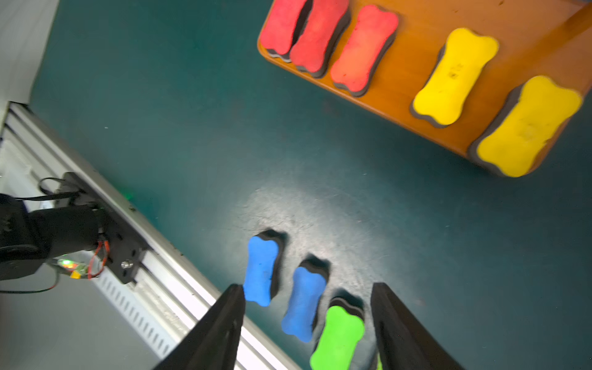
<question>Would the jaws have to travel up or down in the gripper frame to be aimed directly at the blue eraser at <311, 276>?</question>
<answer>down</answer>
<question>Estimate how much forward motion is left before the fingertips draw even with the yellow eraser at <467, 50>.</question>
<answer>5.5 in</answer>
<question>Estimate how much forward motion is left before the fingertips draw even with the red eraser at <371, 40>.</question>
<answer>6.4 in</answer>
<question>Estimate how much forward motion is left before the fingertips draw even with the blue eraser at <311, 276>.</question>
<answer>3.5 in</answer>
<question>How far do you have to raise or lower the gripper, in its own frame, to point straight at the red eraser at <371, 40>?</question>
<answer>4.4 in up</answer>
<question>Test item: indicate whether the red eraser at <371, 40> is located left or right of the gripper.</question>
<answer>right</answer>
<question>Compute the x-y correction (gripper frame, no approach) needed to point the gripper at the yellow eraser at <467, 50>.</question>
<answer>5.2 in right / 4.0 in up</answer>
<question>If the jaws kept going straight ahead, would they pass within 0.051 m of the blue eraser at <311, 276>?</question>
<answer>no</answer>
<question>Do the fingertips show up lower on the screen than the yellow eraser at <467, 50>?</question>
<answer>yes</answer>
